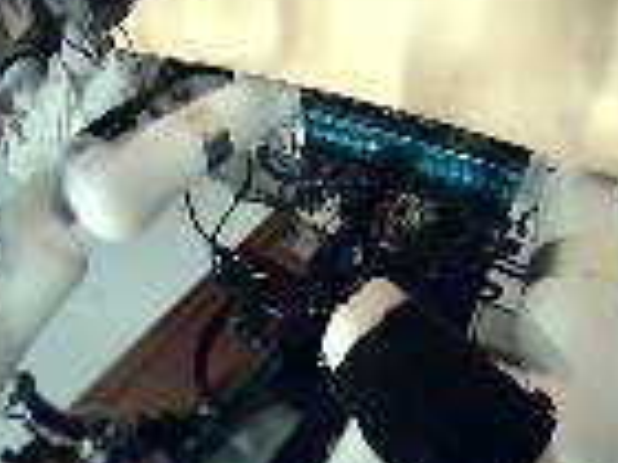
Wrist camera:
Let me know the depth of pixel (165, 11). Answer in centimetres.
44.7 cm
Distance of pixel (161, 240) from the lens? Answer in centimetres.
194.0 cm
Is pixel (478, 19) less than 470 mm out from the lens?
Yes
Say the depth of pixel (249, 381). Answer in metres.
0.689 m
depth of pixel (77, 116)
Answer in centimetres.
133.7 cm
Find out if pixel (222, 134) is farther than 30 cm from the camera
Yes
